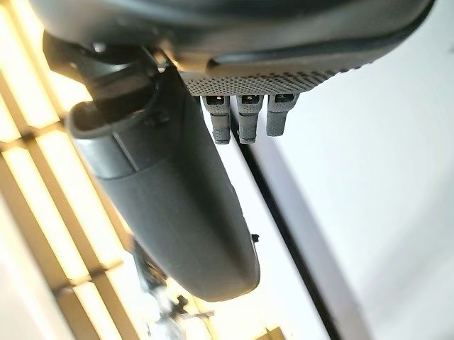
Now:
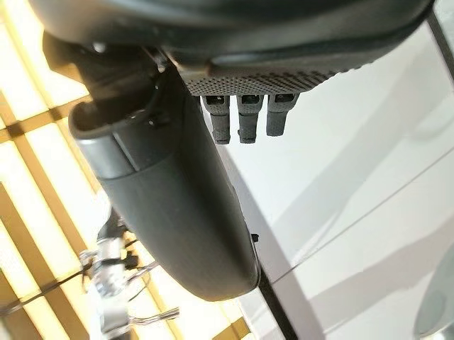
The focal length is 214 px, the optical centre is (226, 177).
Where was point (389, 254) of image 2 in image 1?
[448, 292]
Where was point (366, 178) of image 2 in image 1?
[430, 204]
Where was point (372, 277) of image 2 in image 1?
[426, 318]
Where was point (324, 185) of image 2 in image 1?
[381, 212]
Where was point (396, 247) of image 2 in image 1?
out of view
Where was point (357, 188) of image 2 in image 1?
[420, 216]
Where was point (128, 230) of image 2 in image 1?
hidden
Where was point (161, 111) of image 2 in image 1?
on the gripper
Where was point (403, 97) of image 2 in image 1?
out of view
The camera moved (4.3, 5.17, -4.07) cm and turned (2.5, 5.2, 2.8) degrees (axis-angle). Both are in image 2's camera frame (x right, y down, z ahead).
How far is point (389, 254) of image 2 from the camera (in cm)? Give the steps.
In image 1: (448, 292)
Lens distortion: too large to triangulate
Estimated depth: about 48.0 cm
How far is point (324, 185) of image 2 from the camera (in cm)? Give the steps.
In image 1: (381, 212)
Lens distortion: small
Without the rotation = (381, 212) rotated by (-2.5, -5.2, -2.8) degrees = (356, 213)
Disparity in x = 356 - 324 = 32 px
Pixels from centre = 356 - 226 = 130 px
Depth = (focal length * move right - pixels from centre * move ahead) / disparity = (214 * 4.3 - 130 * (-4.07)) / 32 = (920.2 - (-529.1)) / 32 = 1449.3 / 32 = 45.3 cm
